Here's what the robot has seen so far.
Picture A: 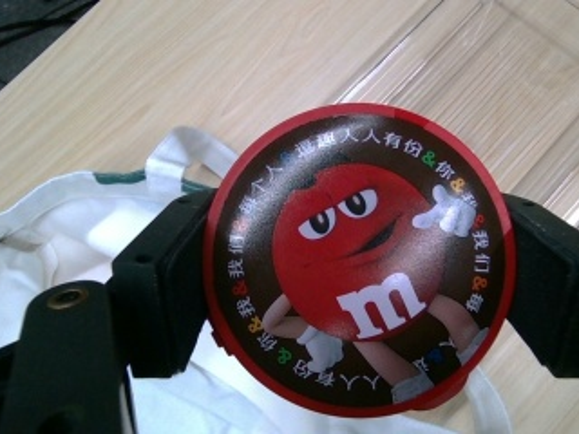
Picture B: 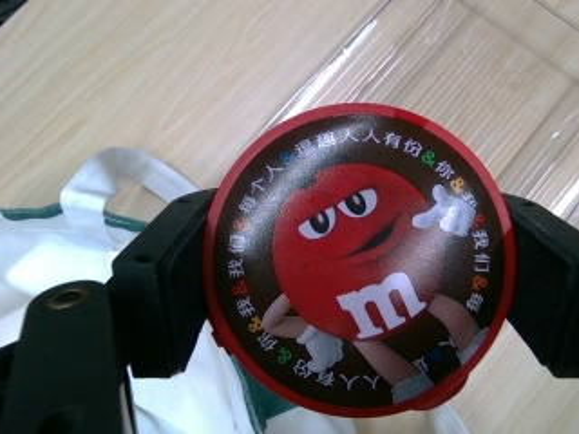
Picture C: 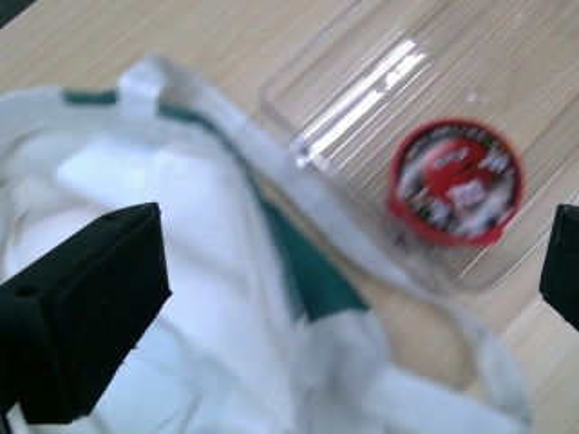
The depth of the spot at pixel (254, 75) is 31.0 centimetres.
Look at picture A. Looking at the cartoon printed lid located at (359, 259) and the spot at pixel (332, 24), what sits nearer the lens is the cartoon printed lid located at (359, 259).
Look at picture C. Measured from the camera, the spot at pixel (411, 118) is 28.0 centimetres away.
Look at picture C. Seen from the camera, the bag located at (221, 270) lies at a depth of 24.4 centimetres.
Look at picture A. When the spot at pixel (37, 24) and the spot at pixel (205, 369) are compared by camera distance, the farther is the spot at pixel (37, 24).
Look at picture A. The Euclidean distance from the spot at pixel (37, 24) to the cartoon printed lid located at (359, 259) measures 146.1 centimetres.
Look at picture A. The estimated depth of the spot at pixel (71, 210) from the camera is 28.6 centimetres.
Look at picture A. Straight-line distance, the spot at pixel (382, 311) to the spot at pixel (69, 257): 30.8 centimetres.
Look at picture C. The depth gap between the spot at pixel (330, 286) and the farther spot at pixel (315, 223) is 6.2 centimetres.
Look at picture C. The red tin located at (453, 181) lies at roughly 21.4 centimetres from the camera.
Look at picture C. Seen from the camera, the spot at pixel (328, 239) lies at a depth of 27.0 centimetres.
